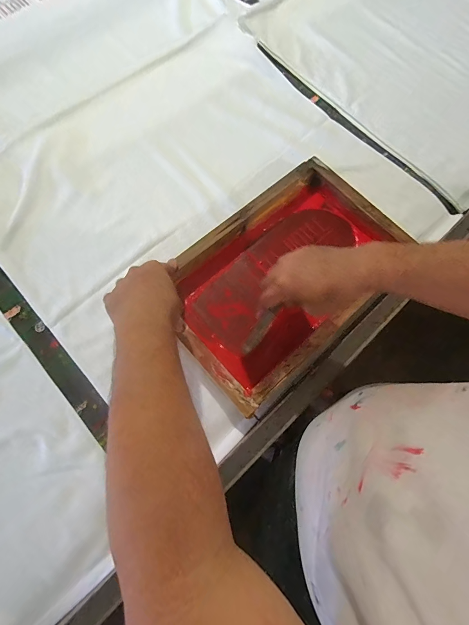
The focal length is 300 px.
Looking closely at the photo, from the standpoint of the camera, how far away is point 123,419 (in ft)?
0.792

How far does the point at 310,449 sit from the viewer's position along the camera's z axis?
399 mm

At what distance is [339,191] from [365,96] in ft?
0.985

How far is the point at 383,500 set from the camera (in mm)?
250

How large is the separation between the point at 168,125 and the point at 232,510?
0.717 metres

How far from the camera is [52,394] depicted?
1.523 feet

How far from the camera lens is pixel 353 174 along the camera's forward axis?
623 mm

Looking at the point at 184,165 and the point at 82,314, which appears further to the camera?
the point at 184,165

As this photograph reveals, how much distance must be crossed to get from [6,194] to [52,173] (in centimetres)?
9.0

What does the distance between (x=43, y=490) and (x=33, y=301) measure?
288 mm

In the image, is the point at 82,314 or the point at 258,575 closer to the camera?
the point at 258,575

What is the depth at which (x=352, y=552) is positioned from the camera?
0.236 meters

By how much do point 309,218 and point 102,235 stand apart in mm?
387

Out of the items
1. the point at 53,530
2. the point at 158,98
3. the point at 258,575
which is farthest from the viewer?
the point at 158,98

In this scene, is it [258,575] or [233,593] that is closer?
[233,593]

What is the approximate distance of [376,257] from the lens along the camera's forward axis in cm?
33.7

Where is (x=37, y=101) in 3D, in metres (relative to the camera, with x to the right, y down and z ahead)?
(-0.428, -0.459, 0.663)

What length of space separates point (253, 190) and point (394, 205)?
28.6 centimetres

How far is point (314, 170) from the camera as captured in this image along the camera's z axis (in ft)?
1.877

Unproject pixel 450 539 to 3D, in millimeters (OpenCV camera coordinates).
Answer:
(143, 150, 201)

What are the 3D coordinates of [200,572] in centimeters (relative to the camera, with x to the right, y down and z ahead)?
(-2.0, 15.3, 17.8)

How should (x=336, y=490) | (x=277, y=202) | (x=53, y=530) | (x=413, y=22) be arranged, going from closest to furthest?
(x=336, y=490), (x=53, y=530), (x=277, y=202), (x=413, y=22)

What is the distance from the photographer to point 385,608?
0.190 meters
